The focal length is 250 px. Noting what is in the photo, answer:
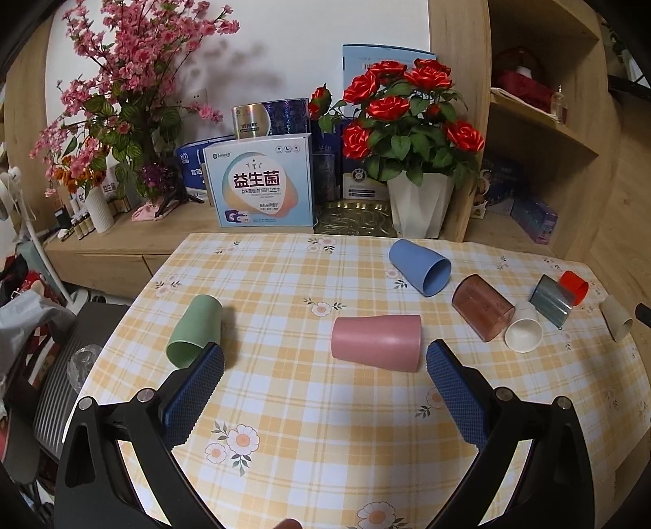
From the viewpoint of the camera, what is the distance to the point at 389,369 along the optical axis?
28.2 cm

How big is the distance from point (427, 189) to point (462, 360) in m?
0.335

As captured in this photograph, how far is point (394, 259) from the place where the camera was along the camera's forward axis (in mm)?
439

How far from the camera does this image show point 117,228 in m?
0.753

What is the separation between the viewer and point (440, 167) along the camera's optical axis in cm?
40.9

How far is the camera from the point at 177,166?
0.746 meters

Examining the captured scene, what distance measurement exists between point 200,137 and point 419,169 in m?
0.802

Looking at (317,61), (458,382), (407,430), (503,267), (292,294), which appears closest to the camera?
(458,382)

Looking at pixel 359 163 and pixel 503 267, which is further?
pixel 359 163

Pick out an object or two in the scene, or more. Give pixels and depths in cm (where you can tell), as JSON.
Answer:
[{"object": "checked tablecloth", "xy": [326, 407], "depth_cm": 26.3}, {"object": "rose pot", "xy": [419, 203], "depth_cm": 49.4}, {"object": "chair", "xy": [69, 366]}, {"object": "cherry-blossom vase", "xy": [100, 203]}]

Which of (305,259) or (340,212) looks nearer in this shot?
(305,259)

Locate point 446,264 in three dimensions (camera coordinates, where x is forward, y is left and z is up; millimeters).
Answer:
(387, -208, 11)

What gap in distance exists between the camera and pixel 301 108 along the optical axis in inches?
21.52

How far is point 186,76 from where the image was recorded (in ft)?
1.994

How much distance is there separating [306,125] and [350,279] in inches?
16.81

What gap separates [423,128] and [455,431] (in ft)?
1.494

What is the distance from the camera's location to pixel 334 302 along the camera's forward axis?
398 mm

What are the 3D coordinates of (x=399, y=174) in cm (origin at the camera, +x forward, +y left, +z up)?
(47.0, -15.4, 19.6)
